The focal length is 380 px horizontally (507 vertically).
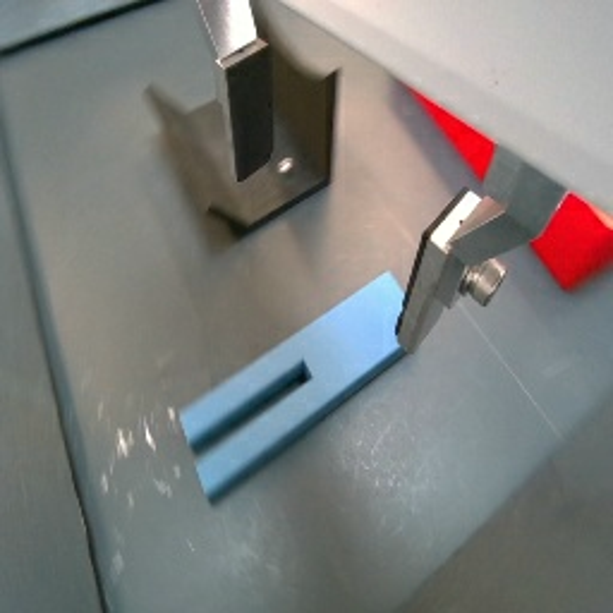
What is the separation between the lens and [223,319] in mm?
256

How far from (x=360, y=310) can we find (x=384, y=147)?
141 millimetres

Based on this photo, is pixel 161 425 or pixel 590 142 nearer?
pixel 590 142

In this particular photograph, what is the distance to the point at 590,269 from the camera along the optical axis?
25.3 centimetres

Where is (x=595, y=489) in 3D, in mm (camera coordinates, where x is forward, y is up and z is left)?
(183, -67, -146)

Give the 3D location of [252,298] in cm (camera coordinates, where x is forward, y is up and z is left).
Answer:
(26.3, 0.6, 3.3)

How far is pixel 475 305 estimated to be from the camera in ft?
0.855

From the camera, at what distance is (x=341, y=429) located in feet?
0.737

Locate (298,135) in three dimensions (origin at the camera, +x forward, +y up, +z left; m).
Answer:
(0.317, 0.110, 0.001)

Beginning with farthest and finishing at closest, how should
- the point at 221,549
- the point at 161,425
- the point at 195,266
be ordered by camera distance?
the point at 195,266, the point at 161,425, the point at 221,549

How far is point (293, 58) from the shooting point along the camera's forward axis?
0.283 metres

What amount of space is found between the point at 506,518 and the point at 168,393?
0.649 feet

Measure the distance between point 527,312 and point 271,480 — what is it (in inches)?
7.63

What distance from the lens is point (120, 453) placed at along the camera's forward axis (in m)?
0.218

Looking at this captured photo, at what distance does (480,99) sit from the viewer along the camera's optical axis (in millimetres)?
64

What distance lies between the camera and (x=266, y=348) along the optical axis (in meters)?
0.247

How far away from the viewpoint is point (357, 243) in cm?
28.3

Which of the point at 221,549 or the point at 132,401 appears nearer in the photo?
the point at 221,549

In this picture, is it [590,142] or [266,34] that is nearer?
[590,142]

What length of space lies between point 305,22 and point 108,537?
1.331 ft

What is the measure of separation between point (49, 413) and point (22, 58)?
323 millimetres

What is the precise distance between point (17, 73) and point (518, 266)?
18.85 inches

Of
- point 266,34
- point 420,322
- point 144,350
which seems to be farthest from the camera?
point 266,34
